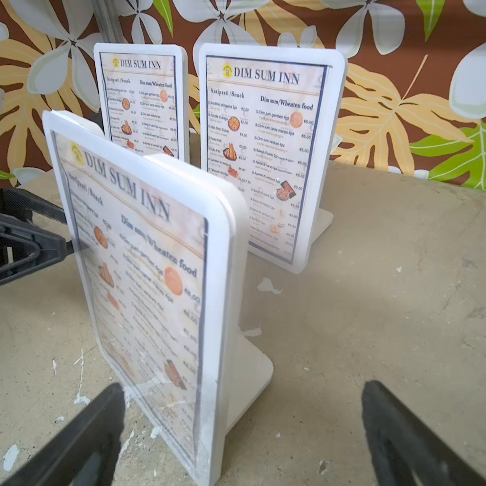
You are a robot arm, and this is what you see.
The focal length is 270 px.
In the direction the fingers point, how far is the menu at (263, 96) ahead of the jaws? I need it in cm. 25.0 cm
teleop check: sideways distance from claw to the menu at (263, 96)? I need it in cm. 1.9 cm to the right
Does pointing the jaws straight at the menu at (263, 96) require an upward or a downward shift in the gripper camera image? up
